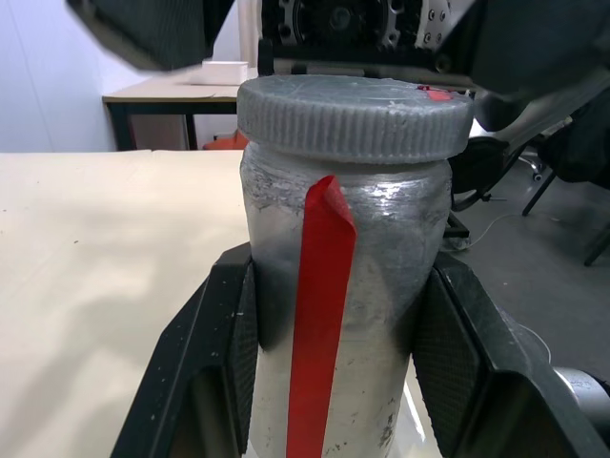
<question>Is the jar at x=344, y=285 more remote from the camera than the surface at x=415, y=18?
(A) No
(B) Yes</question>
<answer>(A)</answer>
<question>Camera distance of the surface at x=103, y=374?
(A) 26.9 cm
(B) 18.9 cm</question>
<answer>(A)</answer>
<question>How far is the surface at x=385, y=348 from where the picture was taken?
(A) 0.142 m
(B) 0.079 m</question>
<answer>(B)</answer>
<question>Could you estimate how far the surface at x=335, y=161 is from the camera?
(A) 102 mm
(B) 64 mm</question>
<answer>(B)</answer>
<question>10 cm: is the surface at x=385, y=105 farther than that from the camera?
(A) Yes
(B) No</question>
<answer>(B)</answer>
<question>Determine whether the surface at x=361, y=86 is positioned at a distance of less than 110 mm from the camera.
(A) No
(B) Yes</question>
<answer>(B)</answer>
